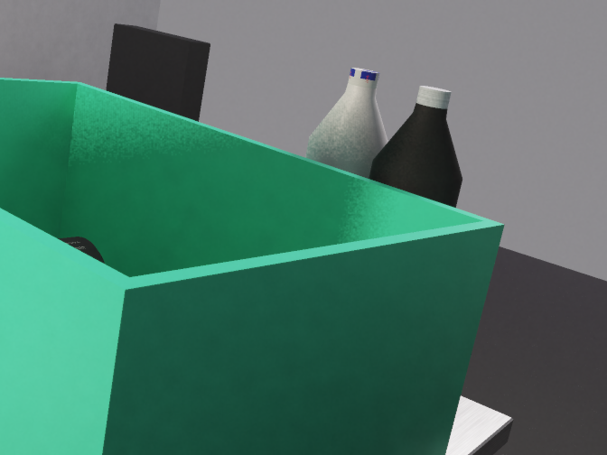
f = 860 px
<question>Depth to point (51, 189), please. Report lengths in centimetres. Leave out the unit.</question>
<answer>107.3</answer>
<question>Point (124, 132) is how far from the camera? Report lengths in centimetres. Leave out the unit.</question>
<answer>100.5</answer>
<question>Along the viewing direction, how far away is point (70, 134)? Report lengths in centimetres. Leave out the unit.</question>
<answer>107.1</answer>
